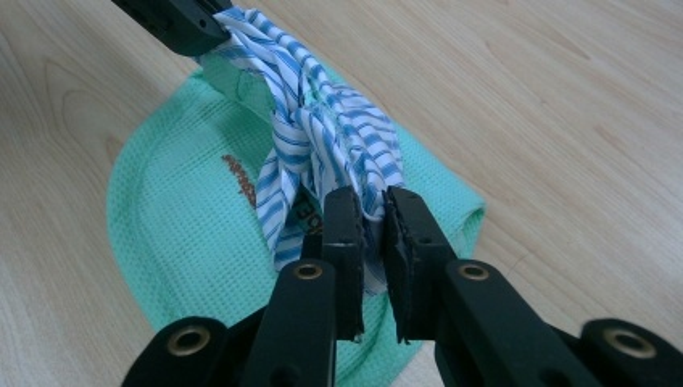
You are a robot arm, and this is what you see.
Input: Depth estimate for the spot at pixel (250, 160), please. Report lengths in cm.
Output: 18.2 cm
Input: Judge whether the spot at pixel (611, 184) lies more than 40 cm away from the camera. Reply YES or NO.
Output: NO
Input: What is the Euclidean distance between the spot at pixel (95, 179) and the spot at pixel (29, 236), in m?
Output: 0.036 m
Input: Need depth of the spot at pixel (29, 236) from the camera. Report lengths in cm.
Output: 15.8 cm
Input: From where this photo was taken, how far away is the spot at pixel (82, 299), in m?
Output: 0.148 m
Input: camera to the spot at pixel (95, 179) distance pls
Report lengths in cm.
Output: 17.3 cm
